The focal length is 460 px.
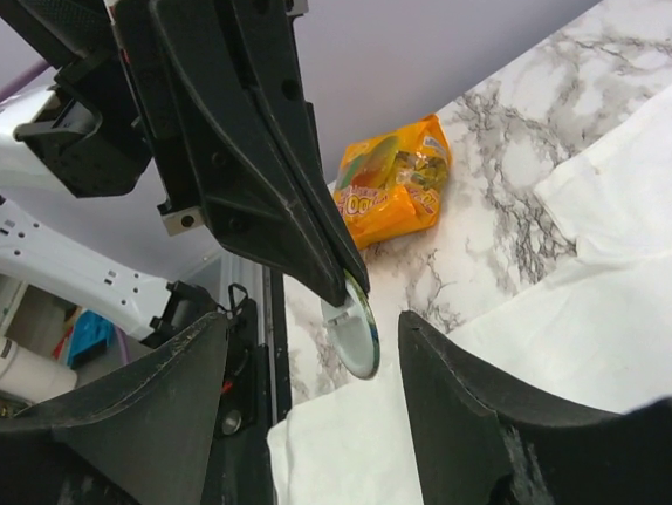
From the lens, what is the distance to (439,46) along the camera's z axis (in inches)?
25.77

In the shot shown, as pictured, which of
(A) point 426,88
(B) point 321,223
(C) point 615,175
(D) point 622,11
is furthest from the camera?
(A) point 426,88

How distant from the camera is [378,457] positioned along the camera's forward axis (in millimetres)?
420

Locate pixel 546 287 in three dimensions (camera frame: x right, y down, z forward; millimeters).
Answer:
(192, 32, 420)

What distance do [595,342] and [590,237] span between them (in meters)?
0.10

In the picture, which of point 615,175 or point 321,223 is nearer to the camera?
point 321,223

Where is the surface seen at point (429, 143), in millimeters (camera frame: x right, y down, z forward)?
(113, -132, 562)

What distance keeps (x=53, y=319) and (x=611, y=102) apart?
103.43 inches

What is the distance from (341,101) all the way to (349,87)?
0.078ft

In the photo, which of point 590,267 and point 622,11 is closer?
point 590,267

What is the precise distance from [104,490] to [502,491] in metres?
0.06

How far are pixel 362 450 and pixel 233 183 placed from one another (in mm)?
331

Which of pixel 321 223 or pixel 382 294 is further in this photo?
pixel 382 294

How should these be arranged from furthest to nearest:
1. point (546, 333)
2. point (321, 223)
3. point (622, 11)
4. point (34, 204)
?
1. point (34, 204)
2. point (622, 11)
3. point (546, 333)
4. point (321, 223)

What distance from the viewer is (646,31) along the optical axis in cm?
53.2

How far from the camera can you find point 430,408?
0.10 meters

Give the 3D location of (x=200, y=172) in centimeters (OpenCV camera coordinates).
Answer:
(-5.6, -3.3, 19.0)

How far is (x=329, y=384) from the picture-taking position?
1.668ft

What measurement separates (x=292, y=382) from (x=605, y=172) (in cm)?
40.4

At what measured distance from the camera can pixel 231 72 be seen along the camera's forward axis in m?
0.17

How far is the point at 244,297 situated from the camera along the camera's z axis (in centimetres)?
67.2

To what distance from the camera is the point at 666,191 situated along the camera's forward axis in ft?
1.33

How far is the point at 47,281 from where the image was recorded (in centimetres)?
45.6
